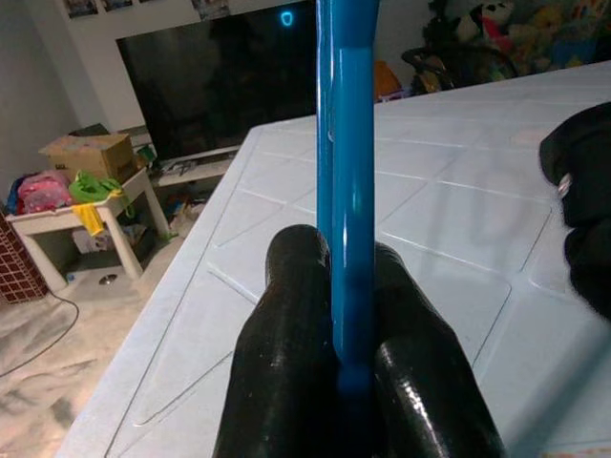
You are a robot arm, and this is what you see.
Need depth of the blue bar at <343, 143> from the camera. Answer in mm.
63mm
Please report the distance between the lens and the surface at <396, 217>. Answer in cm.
32.7cm
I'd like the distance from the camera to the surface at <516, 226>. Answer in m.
0.283m
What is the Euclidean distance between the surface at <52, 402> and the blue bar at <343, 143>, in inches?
58.0in
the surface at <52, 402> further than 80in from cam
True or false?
false
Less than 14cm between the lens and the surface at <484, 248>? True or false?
false
